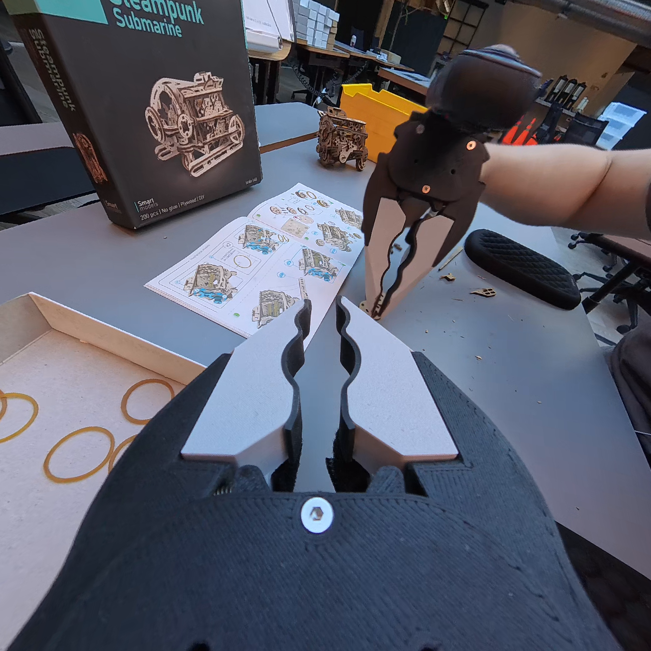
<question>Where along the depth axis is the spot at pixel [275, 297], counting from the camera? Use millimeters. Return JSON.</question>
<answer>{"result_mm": 257}</answer>
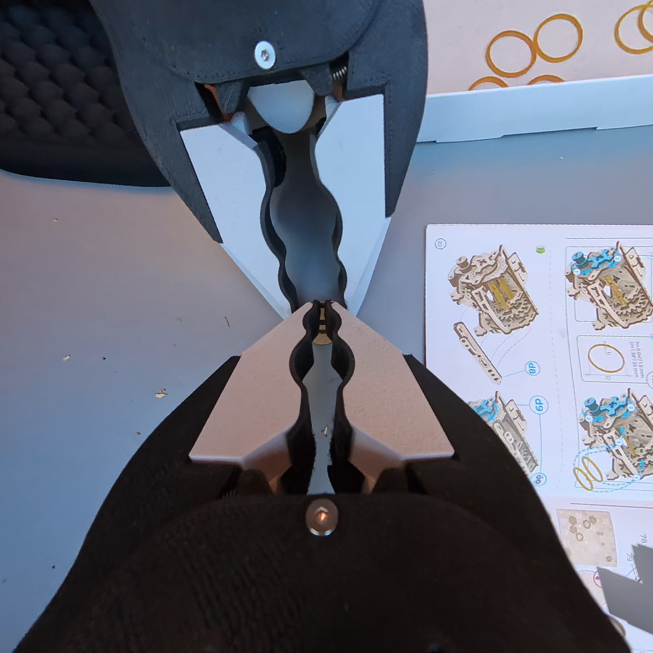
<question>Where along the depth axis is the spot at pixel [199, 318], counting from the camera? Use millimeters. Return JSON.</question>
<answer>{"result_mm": 171}</answer>
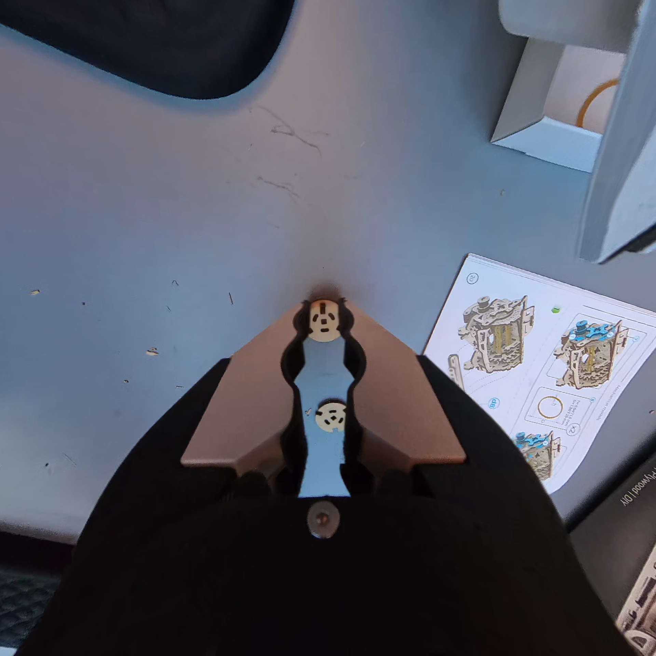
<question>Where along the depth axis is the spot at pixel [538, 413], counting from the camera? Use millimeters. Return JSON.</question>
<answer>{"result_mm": 188}</answer>
